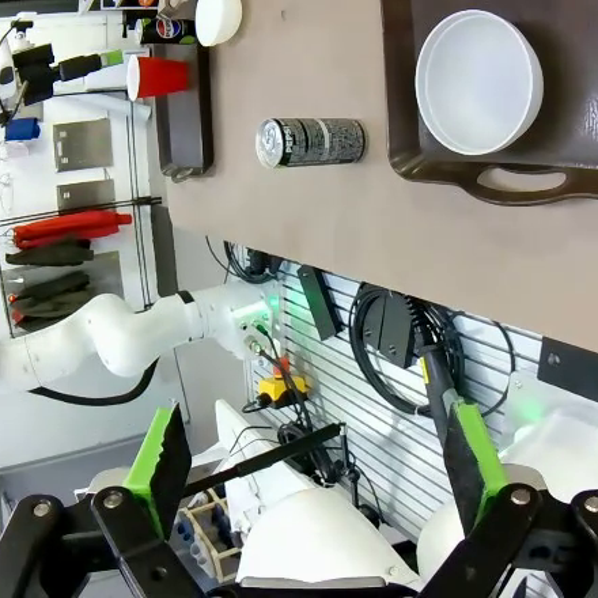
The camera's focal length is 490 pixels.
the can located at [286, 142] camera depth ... 47.4 cm.
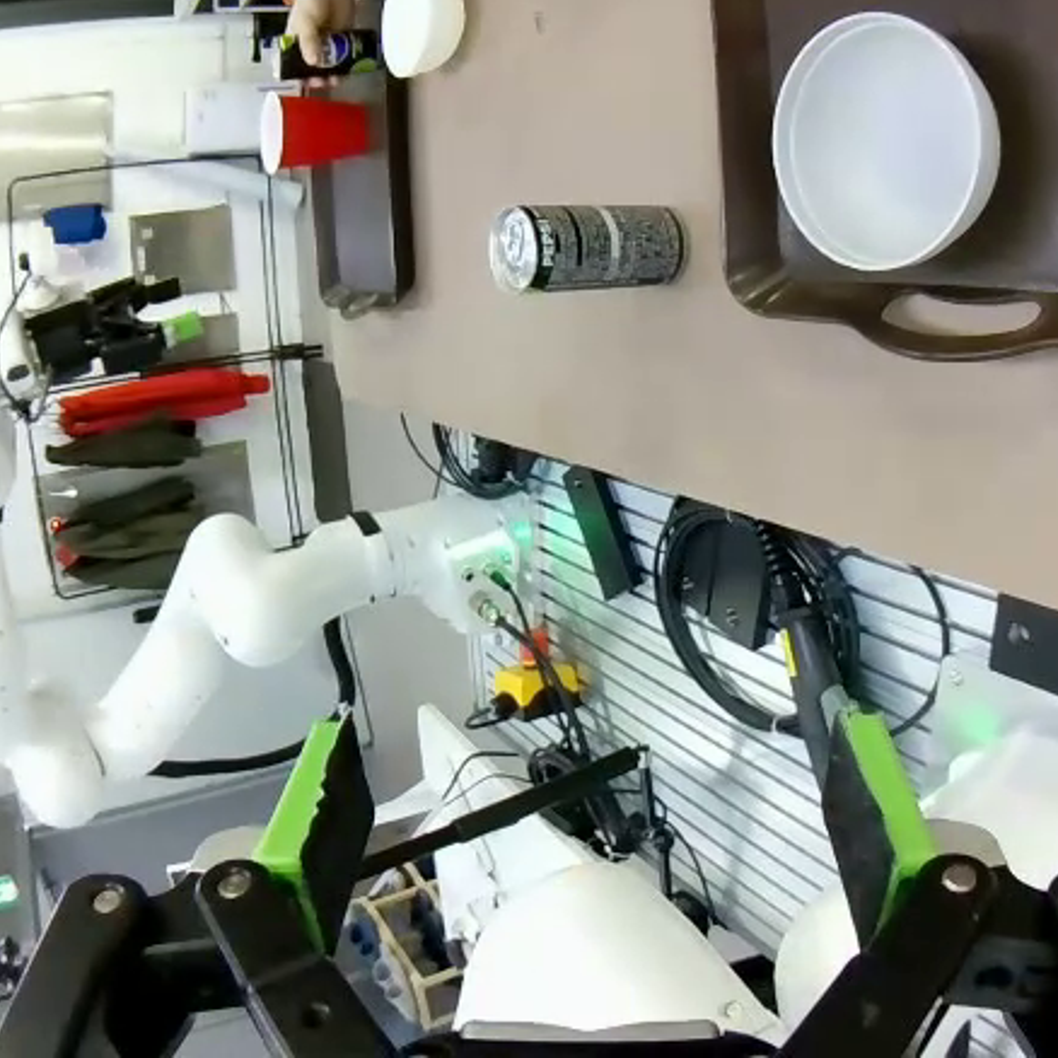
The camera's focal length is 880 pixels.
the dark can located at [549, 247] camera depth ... 47.6 cm.
